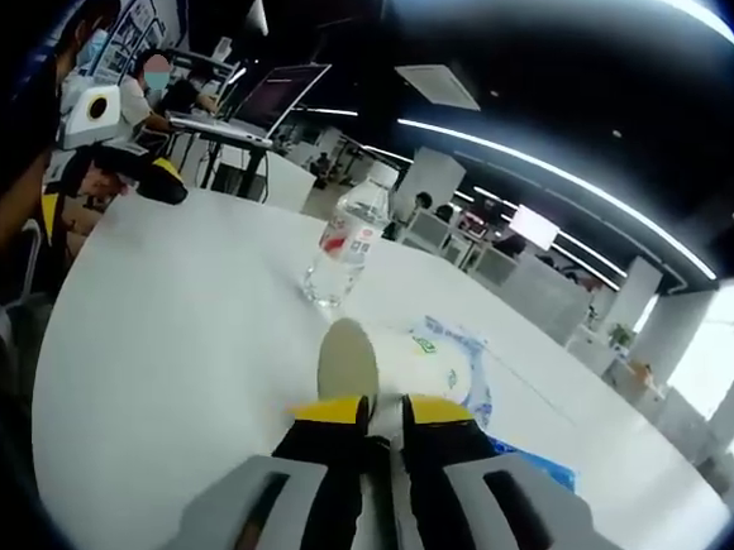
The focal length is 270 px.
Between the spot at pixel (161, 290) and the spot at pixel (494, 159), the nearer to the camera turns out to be the spot at pixel (161, 290).
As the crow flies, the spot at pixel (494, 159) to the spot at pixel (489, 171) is 0.28 m.
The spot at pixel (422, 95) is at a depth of 3.77 m.
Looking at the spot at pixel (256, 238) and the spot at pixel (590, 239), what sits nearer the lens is the spot at pixel (256, 238).
